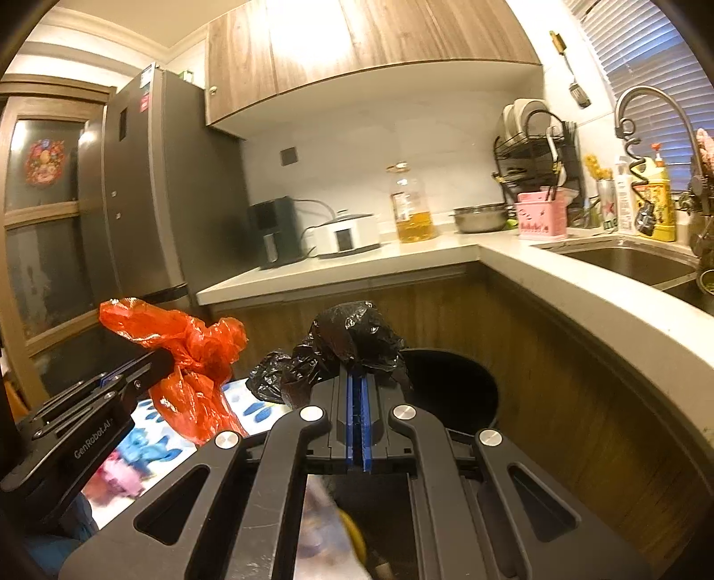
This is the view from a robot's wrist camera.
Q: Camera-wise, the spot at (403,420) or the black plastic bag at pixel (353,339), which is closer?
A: the spot at (403,420)
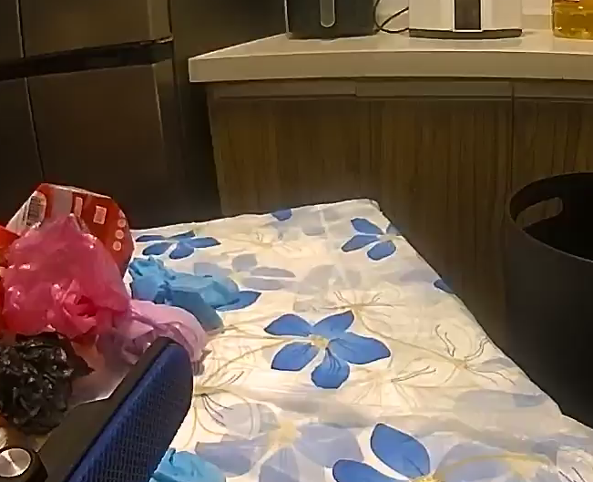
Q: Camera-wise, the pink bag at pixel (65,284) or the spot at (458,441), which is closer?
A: the spot at (458,441)
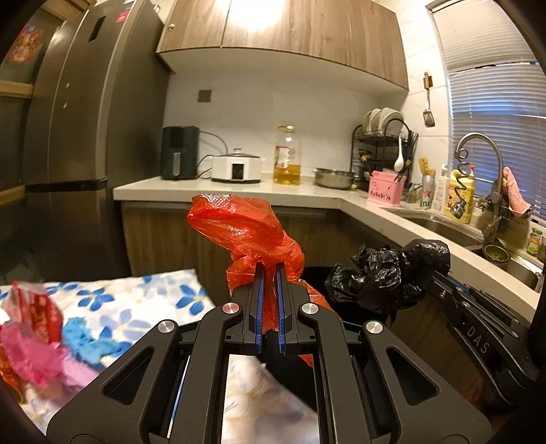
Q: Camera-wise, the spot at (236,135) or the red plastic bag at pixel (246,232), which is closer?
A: the red plastic bag at pixel (246,232)
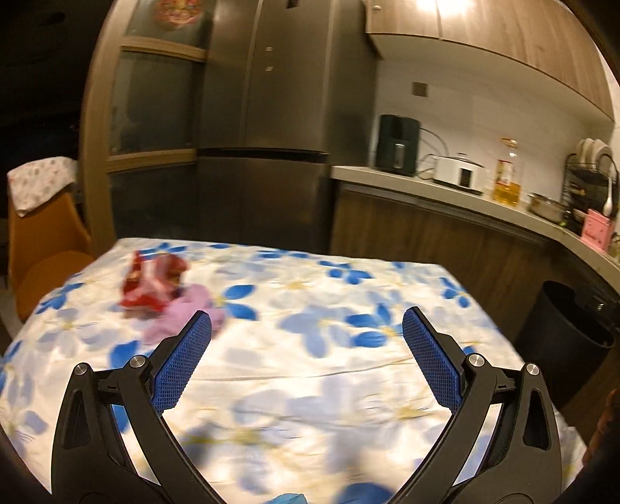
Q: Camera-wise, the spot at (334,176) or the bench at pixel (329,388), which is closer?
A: the bench at pixel (329,388)
